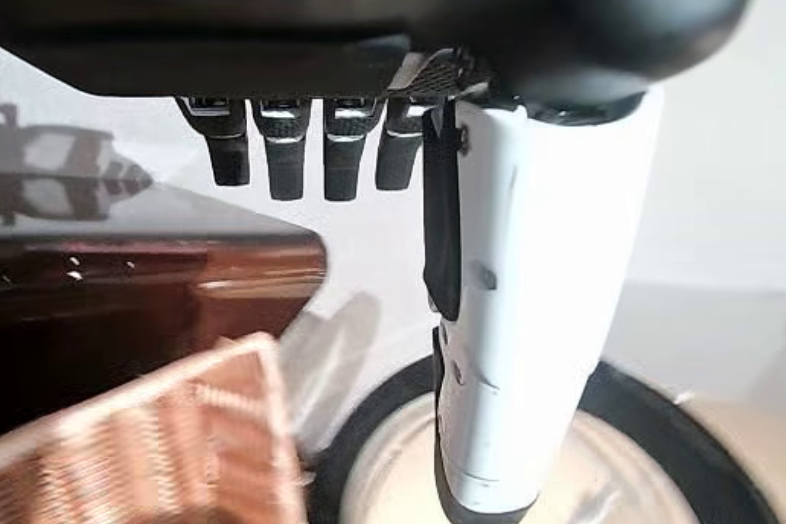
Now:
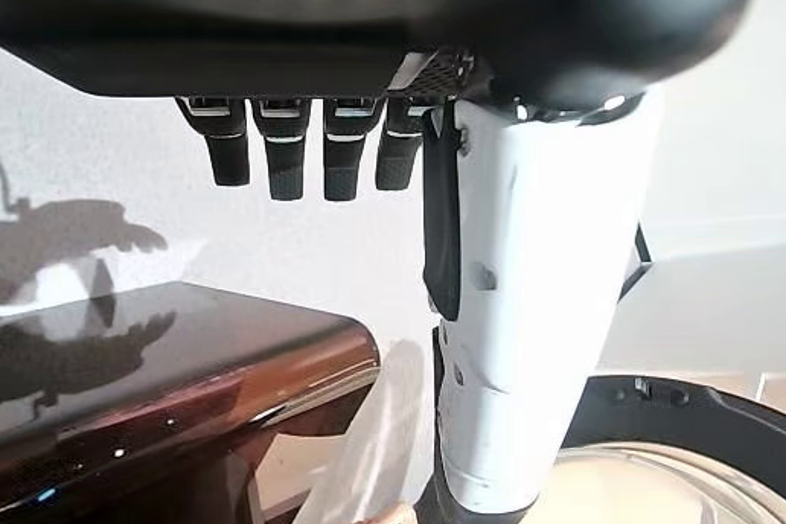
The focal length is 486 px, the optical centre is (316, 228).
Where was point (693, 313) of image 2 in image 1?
[640, 327]
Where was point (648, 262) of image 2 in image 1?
hidden
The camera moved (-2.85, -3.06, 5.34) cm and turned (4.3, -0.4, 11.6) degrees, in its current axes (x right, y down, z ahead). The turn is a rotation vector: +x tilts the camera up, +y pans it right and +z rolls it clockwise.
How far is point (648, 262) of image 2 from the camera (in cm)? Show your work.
Same point in image 1: hidden, so can't triangulate
Depth by eye ≈ 156.5 cm
